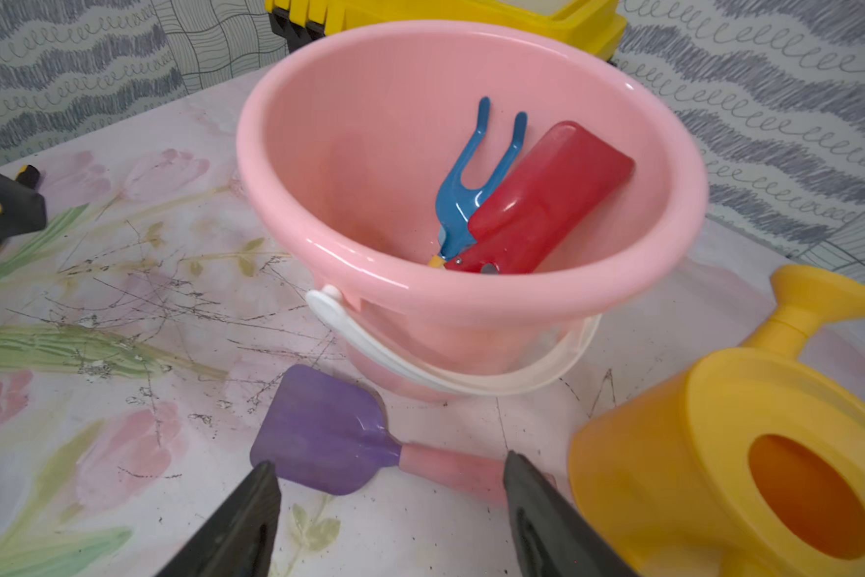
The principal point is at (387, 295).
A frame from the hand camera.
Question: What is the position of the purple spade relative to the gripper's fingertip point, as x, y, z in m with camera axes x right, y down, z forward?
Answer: (-0.047, 0.053, 0.148)

